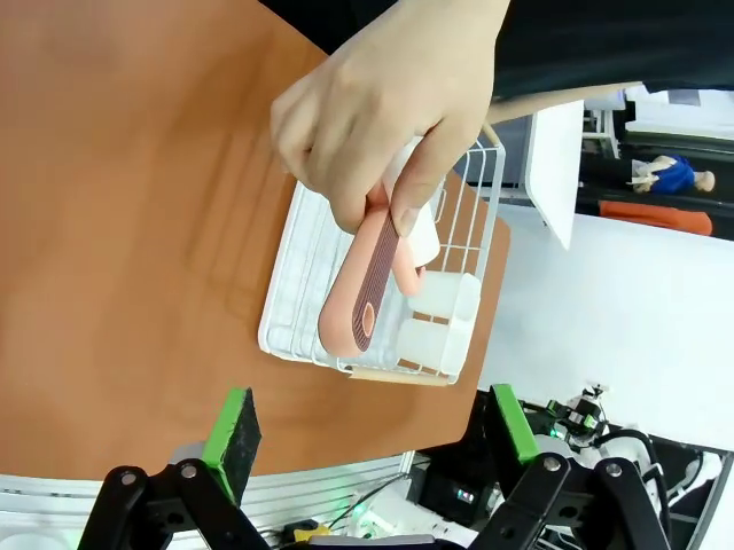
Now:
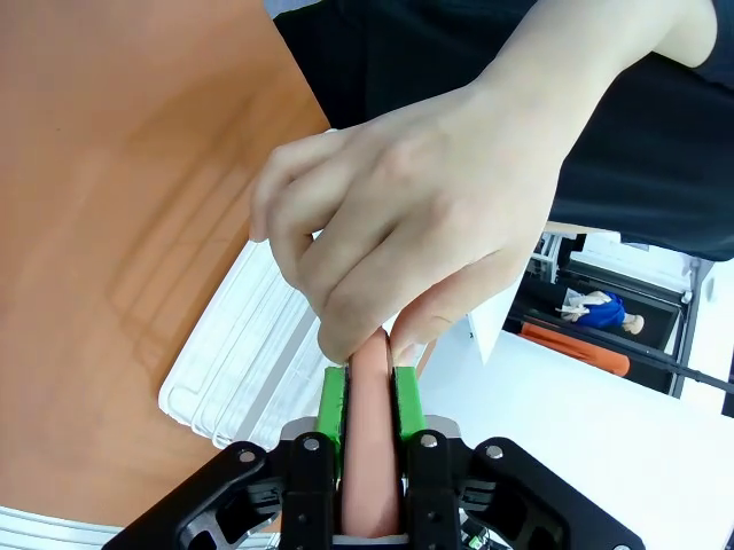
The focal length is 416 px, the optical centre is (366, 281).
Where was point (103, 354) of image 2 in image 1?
[200, 315]
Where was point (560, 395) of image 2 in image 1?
[647, 265]
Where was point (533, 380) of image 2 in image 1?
[618, 256]
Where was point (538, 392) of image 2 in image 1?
[626, 266]
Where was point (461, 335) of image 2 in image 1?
[535, 227]
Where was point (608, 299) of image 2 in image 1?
[673, 161]
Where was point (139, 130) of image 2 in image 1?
[171, 123]
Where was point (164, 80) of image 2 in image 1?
[177, 77]
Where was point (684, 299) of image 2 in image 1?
out of view
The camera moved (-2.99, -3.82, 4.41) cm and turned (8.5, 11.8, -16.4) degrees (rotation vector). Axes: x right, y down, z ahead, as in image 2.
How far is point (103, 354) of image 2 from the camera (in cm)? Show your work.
In image 1: (200, 315)
Lens distortion: too large to triangulate
Depth ≈ 34.4 cm
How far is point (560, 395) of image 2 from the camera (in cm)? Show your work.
In image 1: (647, 265)
Lens distortion: too large to triangulate
Depth ≈ 159.9 cm
